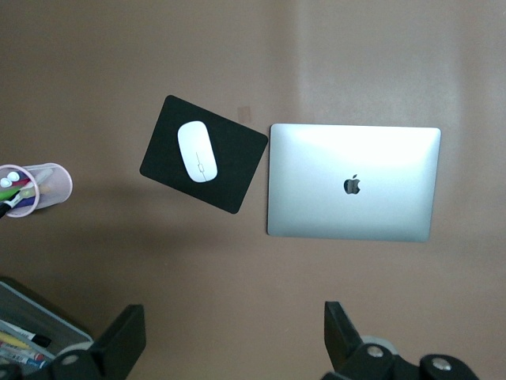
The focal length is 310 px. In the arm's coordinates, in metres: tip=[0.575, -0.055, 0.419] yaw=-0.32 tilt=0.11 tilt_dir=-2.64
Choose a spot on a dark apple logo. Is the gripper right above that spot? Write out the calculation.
Dark apple logo: pixel (350, 184)
Spot straight below the gripper: (267, 188)
Gap right in the image ~ 0.152 m
Gap up in the image ~ 0.007 m
Image right, in the arm's axes = (cos(yaw), sin(yaw)) = (cos(-0.32), sin(-0.32)) = (0.949, -0.315)
Image up, in the arm's axes = (-sin(yaw), cos(yaw)) = (0.315, 0.949)
Move = gap right * image right + gap up * image up = 0.152 * (0.949, -0.315) + 0.007 * (0.315, 0.949) = (0.146, -0.041) m
Target = tip + move = (0.575, -0.055) + (0.146, -0.041) = (0.721, -0.096) m
Distance to move = sqrt(0.146**2 + (-0.041)**2) = 0.152 m
Lined up (within 0.02 m)? 0.152 >= 0.02, so no
